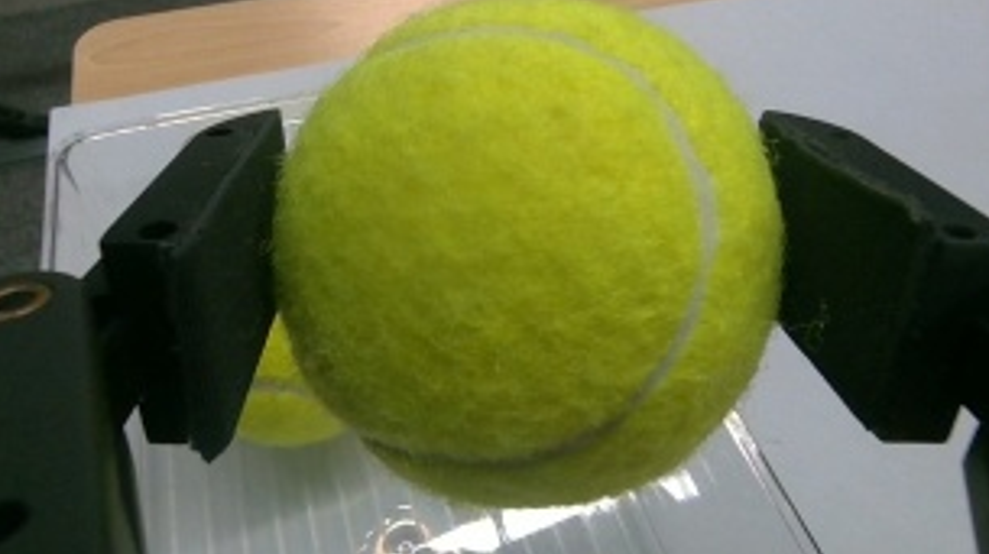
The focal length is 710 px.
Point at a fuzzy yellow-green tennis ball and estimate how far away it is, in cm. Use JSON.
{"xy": [526, 228], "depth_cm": 7.9}
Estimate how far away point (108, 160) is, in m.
0.313
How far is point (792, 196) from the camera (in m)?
0.099
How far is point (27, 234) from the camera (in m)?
1.108
